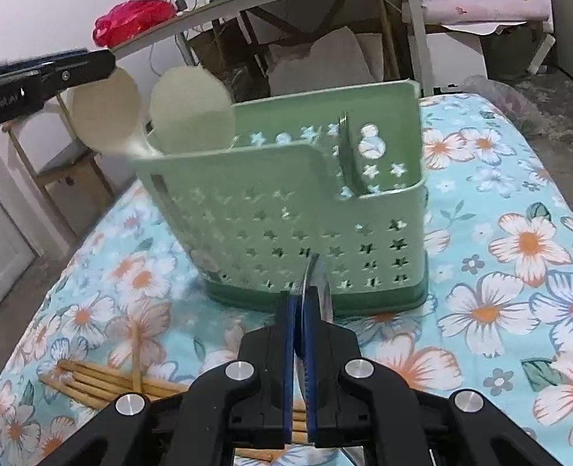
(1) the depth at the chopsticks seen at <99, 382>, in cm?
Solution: Its depth is about 24.5 cm.
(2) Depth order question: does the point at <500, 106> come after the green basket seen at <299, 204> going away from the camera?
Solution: Yes
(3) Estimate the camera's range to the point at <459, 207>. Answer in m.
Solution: The point at <459, 207> sits about 0.275 m away.
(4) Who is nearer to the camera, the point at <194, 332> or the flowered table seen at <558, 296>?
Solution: Should be the flowered table seen at <558, 296>.
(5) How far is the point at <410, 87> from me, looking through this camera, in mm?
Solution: It's roughly 180 mm from the lens.
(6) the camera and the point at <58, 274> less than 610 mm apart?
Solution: No
